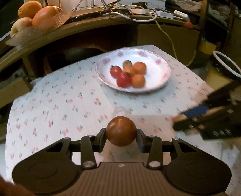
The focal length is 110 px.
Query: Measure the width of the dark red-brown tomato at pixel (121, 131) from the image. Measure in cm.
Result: 4.0 cm or so.
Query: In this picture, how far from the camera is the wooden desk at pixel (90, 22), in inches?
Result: I'd say 10.1 in.
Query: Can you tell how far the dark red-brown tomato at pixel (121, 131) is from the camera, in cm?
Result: Looks like 13.4 cm.
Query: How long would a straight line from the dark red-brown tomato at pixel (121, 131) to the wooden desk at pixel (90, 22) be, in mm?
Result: They're about 312 mm apart.
